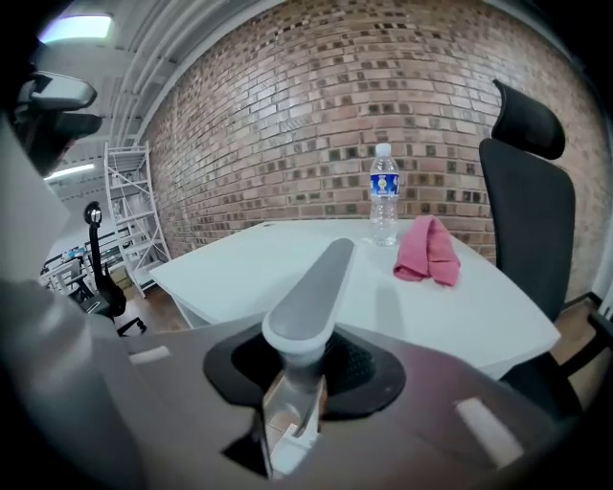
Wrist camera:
Query: distance from camera to the white table @ column 288, row 257? Use a full sentence. Answer not visible if you can't see it.
Result: The estimated depth of the white table @ column 288, row 257 from the camera is 30.3 cm.
